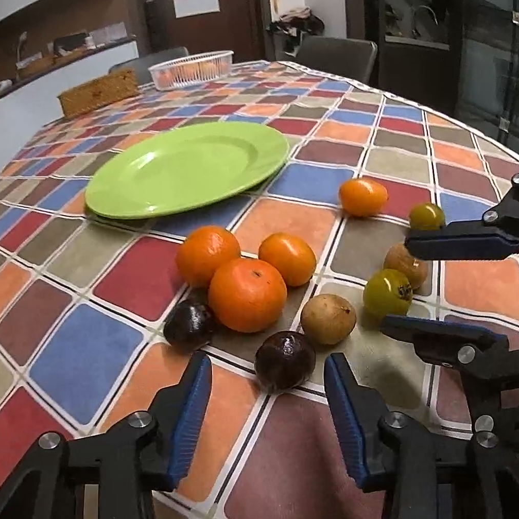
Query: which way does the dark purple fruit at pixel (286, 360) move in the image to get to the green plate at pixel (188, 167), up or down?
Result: up
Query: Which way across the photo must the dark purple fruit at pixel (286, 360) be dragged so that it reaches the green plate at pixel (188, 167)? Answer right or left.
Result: left
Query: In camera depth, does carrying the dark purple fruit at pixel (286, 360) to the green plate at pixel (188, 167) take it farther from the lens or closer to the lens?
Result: farther
